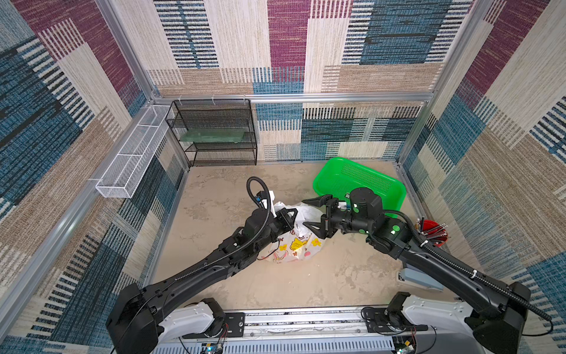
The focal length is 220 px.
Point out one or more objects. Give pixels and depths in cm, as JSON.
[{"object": "green board on shelf", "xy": [202, 135], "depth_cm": 100.1}, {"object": "white wire mesh tray", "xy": [122, 179], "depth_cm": 71.4}, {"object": "black wire mesh shelf", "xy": [213, 132], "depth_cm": 109.1}]
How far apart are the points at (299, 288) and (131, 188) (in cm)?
66.2
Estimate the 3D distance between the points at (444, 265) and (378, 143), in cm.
85.9
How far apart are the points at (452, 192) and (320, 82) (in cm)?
69.4
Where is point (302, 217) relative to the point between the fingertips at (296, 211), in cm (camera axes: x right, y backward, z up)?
1.8, 1.0, -2.0
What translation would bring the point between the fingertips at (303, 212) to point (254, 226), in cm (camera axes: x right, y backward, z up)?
-12.8, 13.7, -1.6
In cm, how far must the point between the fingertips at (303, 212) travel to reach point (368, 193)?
21.7
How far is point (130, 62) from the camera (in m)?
0.82
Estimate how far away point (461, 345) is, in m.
0.71
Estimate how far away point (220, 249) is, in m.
0.55
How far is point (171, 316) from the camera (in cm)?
51.6
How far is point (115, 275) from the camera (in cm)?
74.8
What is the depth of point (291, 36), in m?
0.79
